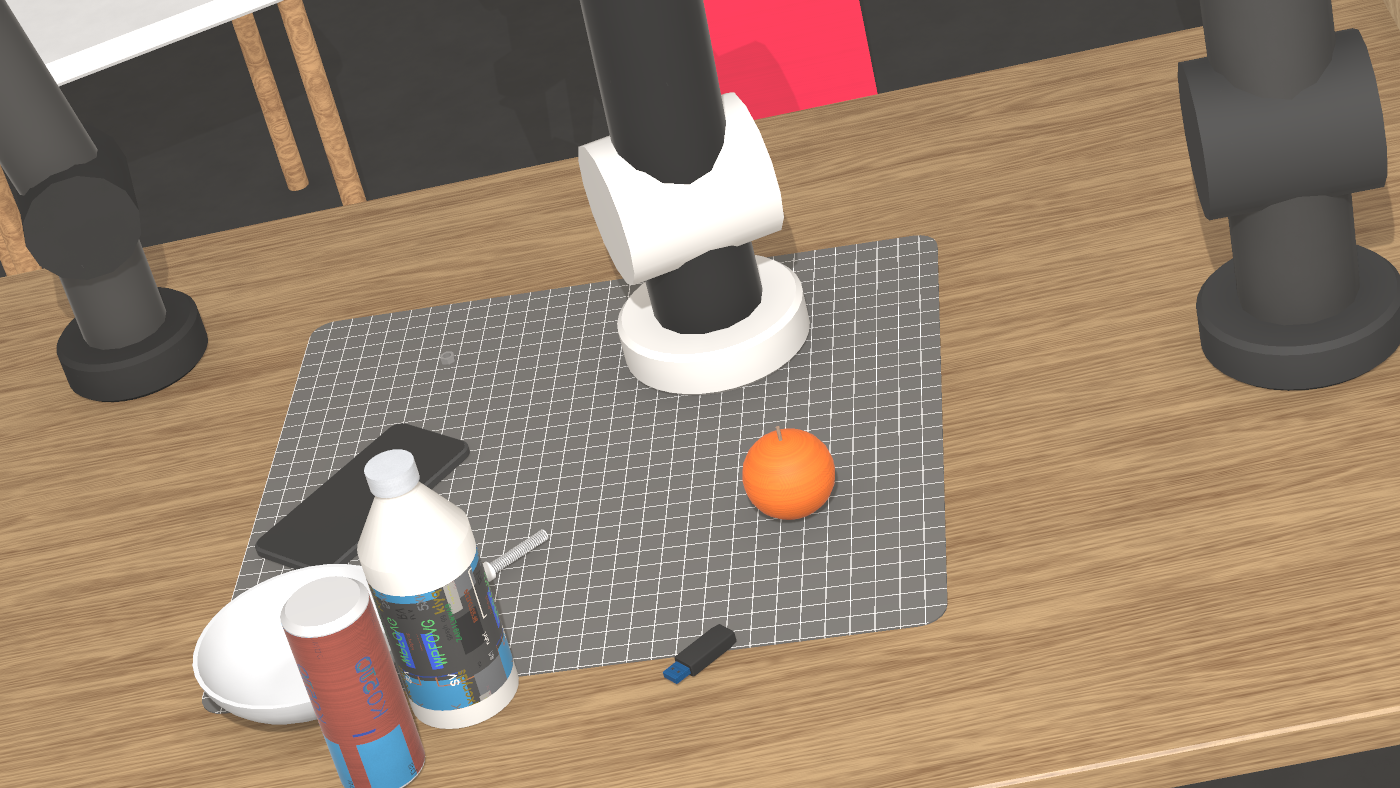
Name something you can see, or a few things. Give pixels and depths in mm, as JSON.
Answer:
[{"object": "bolt", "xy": [514, 554], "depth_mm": 1840}, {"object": "plug", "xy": [700, 653], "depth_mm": 1715}]

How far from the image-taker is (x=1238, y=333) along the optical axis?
6.000ft

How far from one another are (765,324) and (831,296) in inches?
3.70

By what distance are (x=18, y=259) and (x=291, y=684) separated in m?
1.53

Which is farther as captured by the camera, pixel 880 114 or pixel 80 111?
pixel 80 111

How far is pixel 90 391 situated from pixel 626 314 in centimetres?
42.4

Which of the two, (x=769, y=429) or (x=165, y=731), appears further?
(x=769, y=429)

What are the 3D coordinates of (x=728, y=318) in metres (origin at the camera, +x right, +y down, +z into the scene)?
(0.020, -0.052, 1.955)

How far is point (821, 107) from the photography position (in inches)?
89.05

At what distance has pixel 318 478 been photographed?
197.5cm

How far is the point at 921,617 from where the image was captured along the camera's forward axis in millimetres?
1715

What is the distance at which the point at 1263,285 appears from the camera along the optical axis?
1817 mm

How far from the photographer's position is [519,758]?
1687mm

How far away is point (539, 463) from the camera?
1.93 meters

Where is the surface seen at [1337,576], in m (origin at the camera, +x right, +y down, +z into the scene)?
(0.377, 0.108, 1.668)

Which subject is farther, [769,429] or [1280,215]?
[769,429]

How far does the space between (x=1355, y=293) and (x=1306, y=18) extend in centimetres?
20.9

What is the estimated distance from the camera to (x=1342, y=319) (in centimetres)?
181.8
